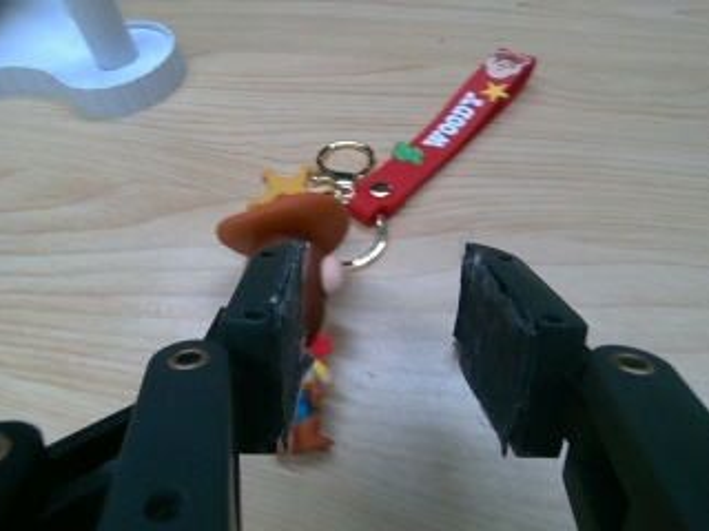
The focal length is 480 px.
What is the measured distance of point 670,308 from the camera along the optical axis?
0.147m

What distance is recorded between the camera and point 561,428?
0.073 m

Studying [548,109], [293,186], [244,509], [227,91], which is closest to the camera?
[244,509]

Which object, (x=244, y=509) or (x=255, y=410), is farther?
(x=244, y=509)

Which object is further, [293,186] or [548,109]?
[548,109]

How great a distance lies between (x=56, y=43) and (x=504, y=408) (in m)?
0.275

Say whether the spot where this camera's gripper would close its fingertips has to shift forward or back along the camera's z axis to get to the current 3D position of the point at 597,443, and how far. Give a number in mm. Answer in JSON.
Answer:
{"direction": "back", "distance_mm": 48}

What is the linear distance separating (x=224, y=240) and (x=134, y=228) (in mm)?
67

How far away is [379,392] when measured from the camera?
13.8 centimetres

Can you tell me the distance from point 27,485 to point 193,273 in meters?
0.117

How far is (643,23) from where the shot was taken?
9.27 inches

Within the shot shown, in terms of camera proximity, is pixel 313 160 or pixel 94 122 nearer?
pixel 313 160

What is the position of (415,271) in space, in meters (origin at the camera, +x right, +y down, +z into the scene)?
(0.020, 0.002, 0.161)

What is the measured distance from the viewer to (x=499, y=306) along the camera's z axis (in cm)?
7.9

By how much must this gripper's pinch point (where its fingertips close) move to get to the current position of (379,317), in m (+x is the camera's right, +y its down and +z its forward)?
(0.002, 0.010, 0.039)

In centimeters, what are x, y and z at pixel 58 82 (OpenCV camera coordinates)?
(-14.0, -8.6, 22.2)

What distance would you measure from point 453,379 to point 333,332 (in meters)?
0.038

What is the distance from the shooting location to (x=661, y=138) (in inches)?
7.45

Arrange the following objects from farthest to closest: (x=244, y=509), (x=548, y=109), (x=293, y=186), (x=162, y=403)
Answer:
(x=548, y=109) > (x=293, y=186) > (x=244, y=509) > (x=162, y=403)

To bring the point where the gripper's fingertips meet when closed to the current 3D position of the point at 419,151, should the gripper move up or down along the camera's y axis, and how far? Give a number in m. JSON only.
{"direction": "up", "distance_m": 0.050}

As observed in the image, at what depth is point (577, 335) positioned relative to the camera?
69 mm

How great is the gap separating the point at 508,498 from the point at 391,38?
0.212m

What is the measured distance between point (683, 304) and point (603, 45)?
14.1 cm

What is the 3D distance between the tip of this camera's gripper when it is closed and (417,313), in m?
0.042

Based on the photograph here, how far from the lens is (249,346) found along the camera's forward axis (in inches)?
2.94

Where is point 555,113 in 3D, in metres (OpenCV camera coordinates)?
(0.083, -0.063, 0.202)

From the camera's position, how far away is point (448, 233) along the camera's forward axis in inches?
6.64
